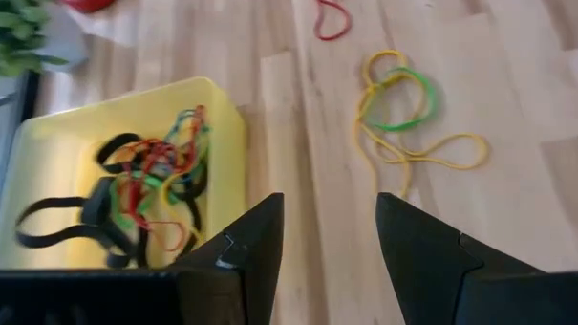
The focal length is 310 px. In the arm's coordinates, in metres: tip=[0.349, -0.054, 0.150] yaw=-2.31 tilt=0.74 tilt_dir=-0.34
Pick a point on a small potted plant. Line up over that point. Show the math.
Small potted plant: pixel (41, 33)
Where the gripper would land: (386, 235)
Offset right in the image ≈ -0.369 m
Offset up in the image ≈ 0.234 m
Image right, in the arm's axes = (cos(yaw), sin(yaw)) = (cos(-2.31), sin(-2.31)) = (-0.674, -0.739)
Image up, in the arm's axes = (-sin(yaw), cos(yaw)) = (0.739, -0.674)
Move = offset right × image right + offset up × image up = -0.369 × (-0.674, -0.739) + 0.234 × (0.739, -0.674) = (0.422, 0.115) m
Target = tip + move = (0.349, -0.054) + (0.422, 0.115) = (0.771, 0.061) m
Length of the move = √(0.422² + 0.115²) = 0.437 m
Lined up before moving (within 0.02 m)? 0.437 ≥ 0.02, so no
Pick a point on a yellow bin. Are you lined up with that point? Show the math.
Yellow bin: pixel (53, 170)
Where the gripper would land: (386, 235)
Offset right in the image ≈ -0.376 m
Offset up in the image ≈ 0.082 m
Image right, in the arm's axes = (cos(yaw), sin(yaw)) = (cos(-2.31), sin(-2.31)) = (-0.674, -0.739)
Image up, in the arm's axes = (-sin(yaw), cos(yaw)) = (0.739, -0.674)
Move = offset right × image right + offset up × image up = -0.376 × (-0.674, -0.739) + 0.082 × (0.739, -0.674) = (0.314, 0.223) m
Target = tip + move = (0.349, -0.054) + (0.314, 0.223) = (0.663, 0.169) m
Length of the move = √(0.314² + 0.223²) = 0.385 m
Lined up (within 0.02 m)? 0.385 ≥ 0.02, so no
